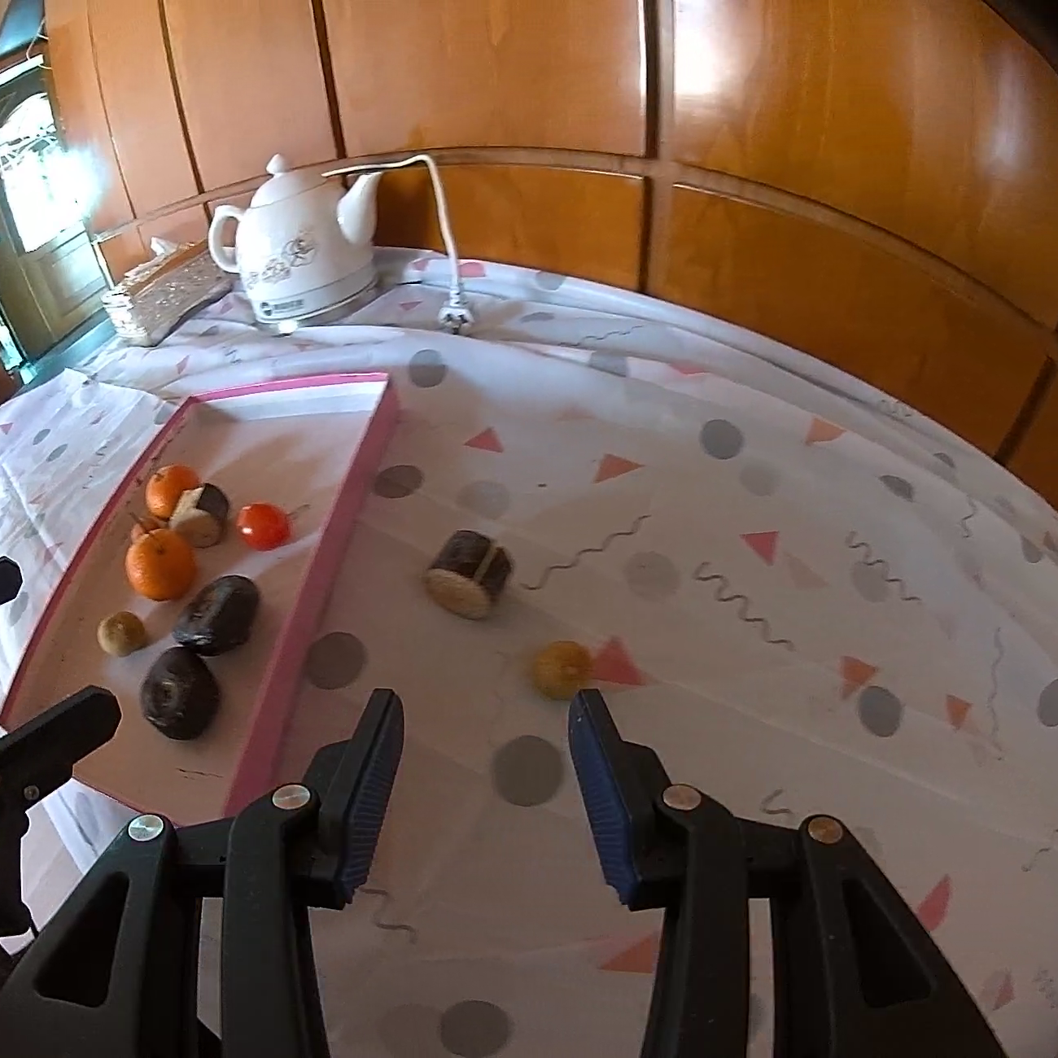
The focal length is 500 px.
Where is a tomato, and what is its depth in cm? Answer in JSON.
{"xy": [262, 526], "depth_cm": 25.5}
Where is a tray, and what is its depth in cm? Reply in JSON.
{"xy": [294, 442], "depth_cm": 33.2}
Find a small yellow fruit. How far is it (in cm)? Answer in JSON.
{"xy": [561, 670], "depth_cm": 20.4}
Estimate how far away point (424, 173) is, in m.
0.42
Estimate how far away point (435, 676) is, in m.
0.23
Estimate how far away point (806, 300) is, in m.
0.32
